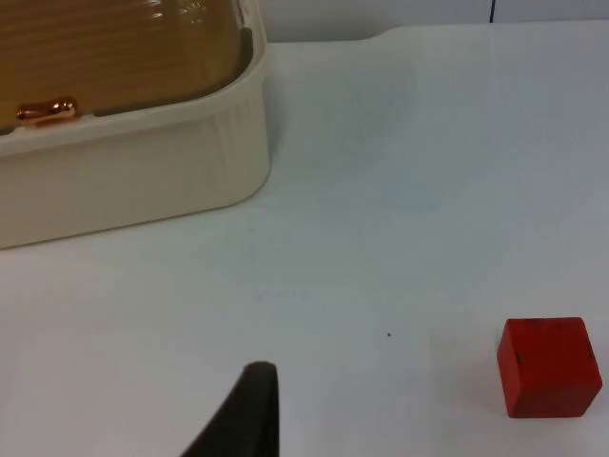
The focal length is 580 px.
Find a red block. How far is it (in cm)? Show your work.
Pixel: (550, 367)
Endpoints: (548, 318), (551, 417)
Span in the image = √((551 − 548)² + (417 − 318)²) = 99 px
True span ≈ 6.6 cm
Depth = focal length × true span ÷ span in the image = 580 × 6.6 ÷ 99 = 38.7 cm
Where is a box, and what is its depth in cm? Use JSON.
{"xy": [134, 181], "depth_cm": 50.0}
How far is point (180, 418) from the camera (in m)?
0.421
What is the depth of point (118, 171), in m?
0.489
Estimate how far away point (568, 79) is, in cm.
62.8
